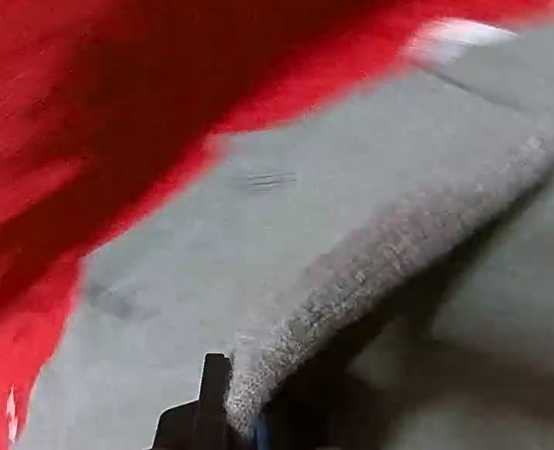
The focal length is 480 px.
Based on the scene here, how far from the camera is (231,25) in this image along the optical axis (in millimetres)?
167

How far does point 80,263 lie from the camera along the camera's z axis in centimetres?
28.2

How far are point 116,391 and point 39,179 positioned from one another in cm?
13.1

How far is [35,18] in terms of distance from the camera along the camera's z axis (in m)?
0.141

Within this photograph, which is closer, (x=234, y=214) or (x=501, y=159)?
(x=501, y=159)

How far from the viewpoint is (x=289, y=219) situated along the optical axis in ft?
0.640

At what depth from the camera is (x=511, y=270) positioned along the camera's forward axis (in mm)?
136

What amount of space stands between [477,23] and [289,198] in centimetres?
10.5

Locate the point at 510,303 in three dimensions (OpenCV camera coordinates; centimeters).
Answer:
(7.4, 2.3, 13.4)

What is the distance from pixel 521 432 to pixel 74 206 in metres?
0.225

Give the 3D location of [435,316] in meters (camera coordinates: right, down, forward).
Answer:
(0.052, 0.029, 0.148)

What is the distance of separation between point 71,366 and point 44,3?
0.789 ft

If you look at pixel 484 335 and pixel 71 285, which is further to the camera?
pixel 71 285

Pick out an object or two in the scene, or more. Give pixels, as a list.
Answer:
- grey garment (403, 248)

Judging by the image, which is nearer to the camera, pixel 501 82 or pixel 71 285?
pixel 501 82

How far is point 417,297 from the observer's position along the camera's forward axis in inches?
5.99

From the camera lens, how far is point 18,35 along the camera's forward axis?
5.68 inches

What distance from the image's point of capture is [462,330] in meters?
0.142
